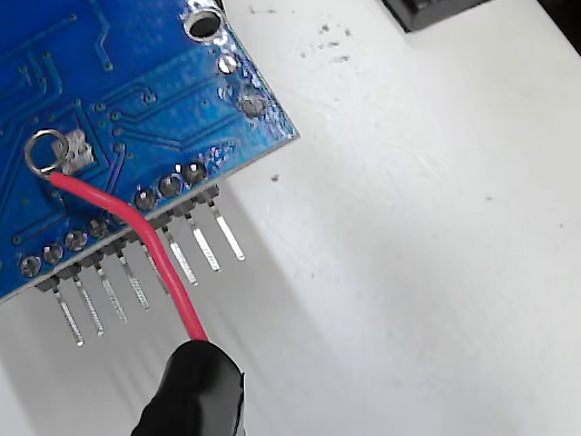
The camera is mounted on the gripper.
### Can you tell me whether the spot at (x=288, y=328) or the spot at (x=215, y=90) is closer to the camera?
the spot at (x=215, y=90)

